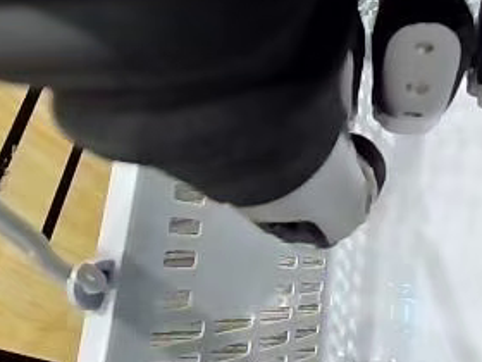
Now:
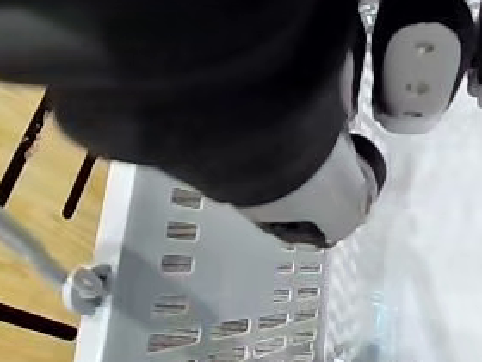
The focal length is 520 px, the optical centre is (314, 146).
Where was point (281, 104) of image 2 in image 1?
on the gripper
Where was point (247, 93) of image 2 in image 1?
on the gripper
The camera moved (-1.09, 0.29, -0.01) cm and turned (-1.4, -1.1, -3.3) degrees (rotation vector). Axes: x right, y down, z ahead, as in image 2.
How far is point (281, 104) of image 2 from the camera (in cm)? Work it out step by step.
In image 1: it moves with the camera, so can't triangulate
Estimated depth ≈ 6.4 cm
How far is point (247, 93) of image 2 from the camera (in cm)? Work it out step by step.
In image 1: it moves with the camera, so can't triangulate
Estimated depth ≈ 6.2 cm
